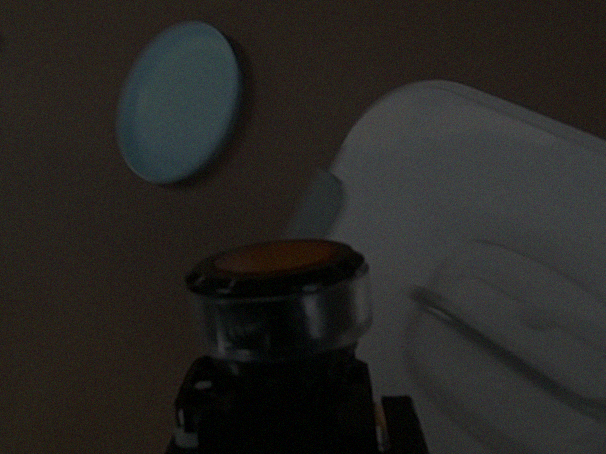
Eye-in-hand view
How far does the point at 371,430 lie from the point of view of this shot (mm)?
130 millimeters
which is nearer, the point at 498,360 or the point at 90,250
the point at 498,360
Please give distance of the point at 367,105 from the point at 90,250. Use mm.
396 millimeters
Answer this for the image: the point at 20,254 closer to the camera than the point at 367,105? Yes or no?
no
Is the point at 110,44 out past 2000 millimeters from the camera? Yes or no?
no
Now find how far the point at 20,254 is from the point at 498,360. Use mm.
721 millimeters
